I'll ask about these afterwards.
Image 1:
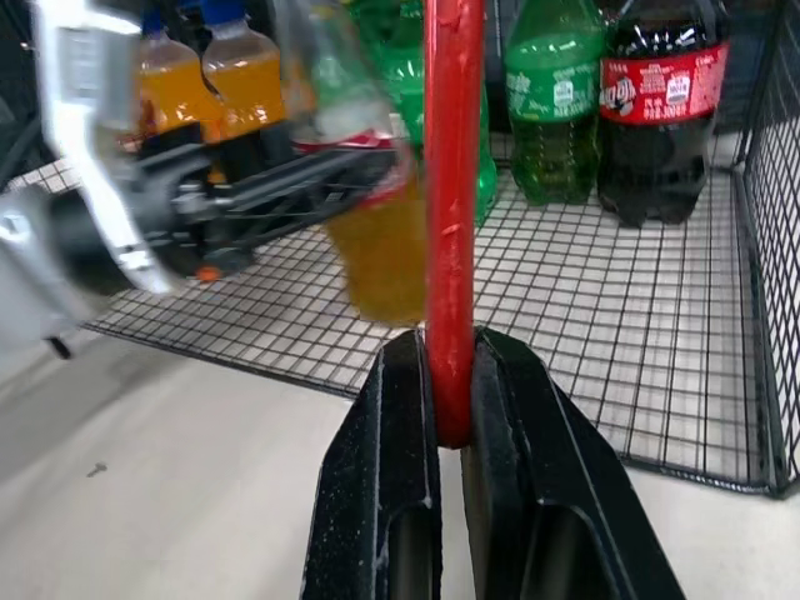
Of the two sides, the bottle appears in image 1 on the right.
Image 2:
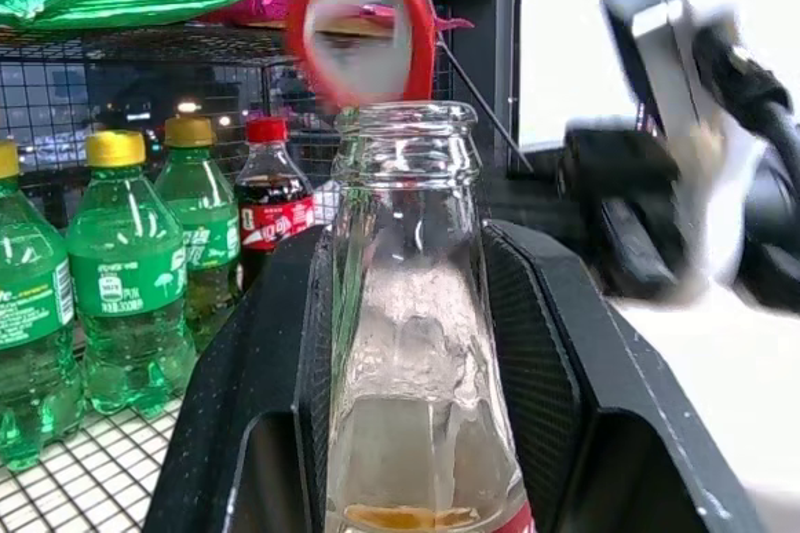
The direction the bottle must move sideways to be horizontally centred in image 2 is right.
